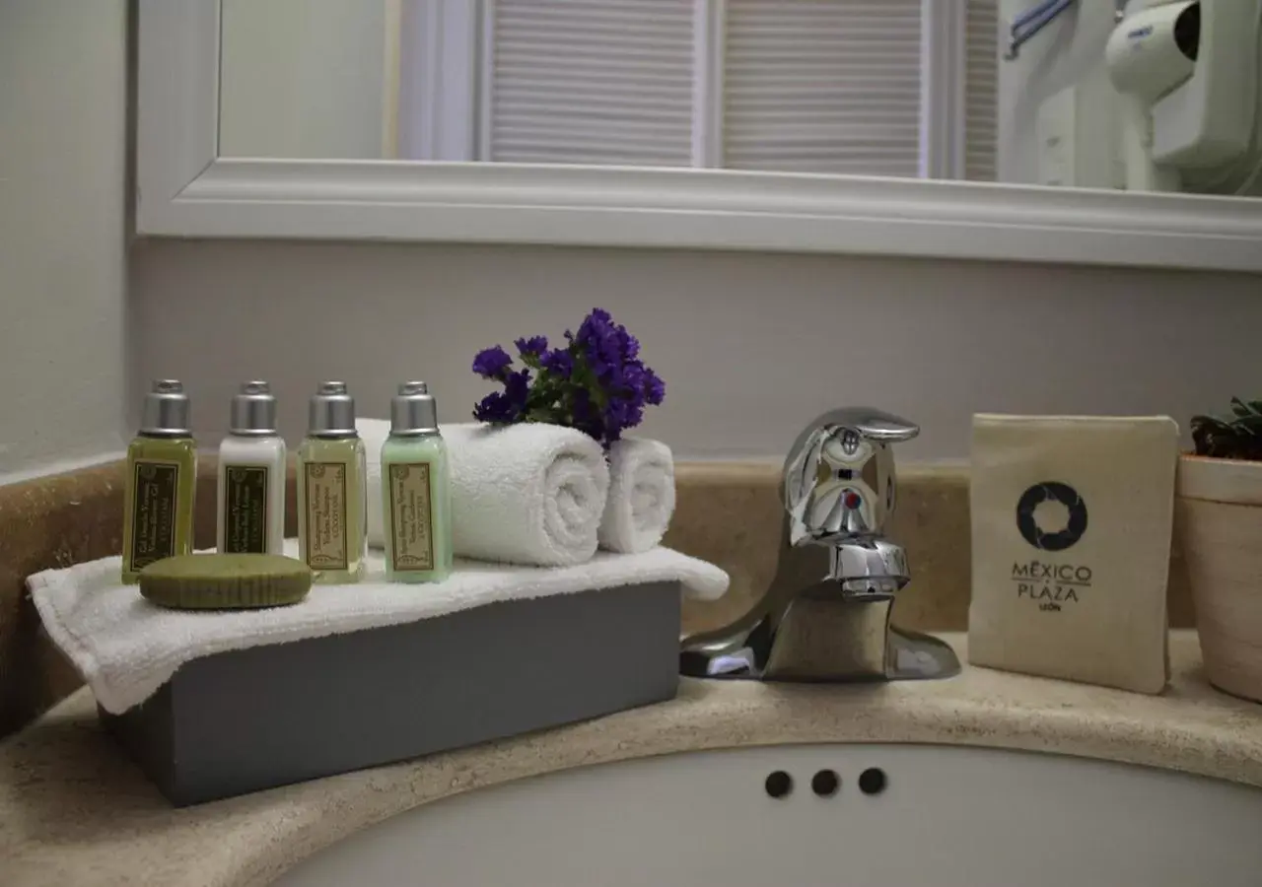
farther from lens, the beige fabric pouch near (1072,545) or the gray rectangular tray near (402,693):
beige fabric pouch
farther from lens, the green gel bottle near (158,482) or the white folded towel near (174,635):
green gel bottle
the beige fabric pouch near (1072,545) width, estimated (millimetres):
119
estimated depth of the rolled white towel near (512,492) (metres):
0.84
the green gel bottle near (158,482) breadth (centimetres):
4
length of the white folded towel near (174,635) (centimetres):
33
